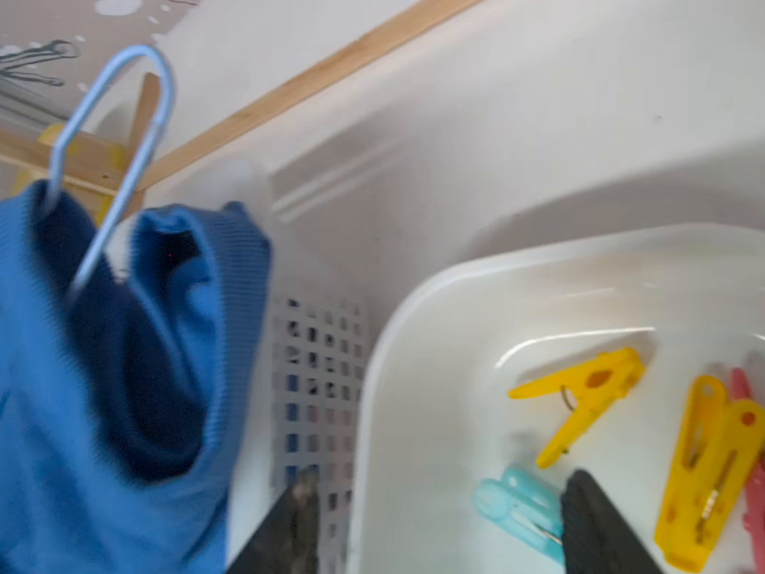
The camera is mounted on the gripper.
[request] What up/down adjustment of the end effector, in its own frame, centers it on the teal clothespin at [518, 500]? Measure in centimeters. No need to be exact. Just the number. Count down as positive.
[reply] +8
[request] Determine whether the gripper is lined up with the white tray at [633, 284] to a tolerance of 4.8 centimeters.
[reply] No.
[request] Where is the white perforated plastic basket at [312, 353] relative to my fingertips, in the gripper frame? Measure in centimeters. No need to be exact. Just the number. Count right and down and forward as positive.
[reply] -6, +6, +10
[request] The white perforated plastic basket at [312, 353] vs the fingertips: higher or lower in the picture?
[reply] Higher.
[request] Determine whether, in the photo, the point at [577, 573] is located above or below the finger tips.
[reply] Below.
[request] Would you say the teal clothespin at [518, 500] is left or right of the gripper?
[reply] right
